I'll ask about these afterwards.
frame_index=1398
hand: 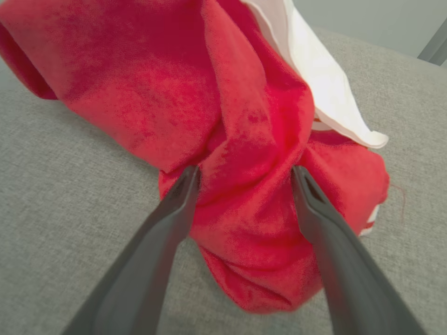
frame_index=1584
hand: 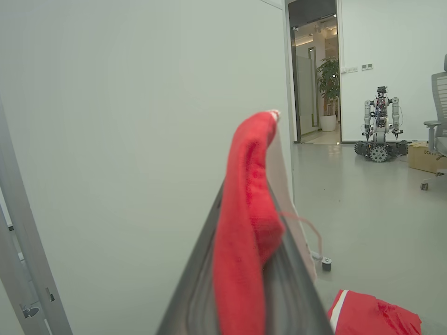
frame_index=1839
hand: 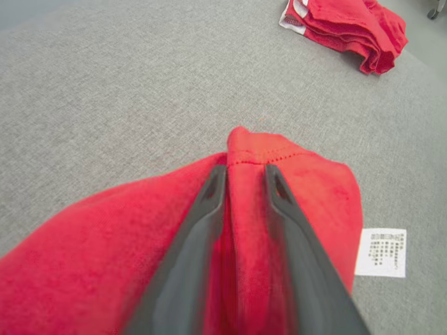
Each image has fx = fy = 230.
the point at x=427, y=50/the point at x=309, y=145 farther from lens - The point at x=427, y=50.
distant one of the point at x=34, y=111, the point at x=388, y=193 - The point at x=388, y=193.
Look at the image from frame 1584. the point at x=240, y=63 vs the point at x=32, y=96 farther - The point at x=240, y=63.
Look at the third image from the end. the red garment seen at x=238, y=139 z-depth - 3.4 in.
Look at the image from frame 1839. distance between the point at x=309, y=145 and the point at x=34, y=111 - 8.1 in.
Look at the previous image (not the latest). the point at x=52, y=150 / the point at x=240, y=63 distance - 26.4 in.
